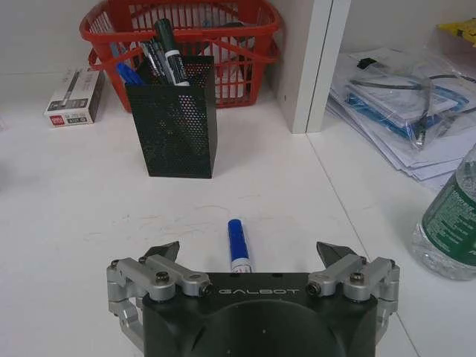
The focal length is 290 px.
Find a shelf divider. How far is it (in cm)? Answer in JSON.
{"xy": [317, 60], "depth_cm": 32.0}
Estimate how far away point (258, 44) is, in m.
0.362
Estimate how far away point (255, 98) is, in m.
0.432
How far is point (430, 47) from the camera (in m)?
0.576
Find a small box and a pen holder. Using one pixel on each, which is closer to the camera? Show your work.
Small box: pixel (73, 97), depth ≈ 41.3 cm
Pen holder: pixel (177, 115), depth ≈ 27.0 cm
Compare the depths: 27.0 < 41.3
Closer to the camera: pen holder
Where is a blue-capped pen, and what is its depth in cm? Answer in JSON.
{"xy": [238, 244], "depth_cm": 25.0}
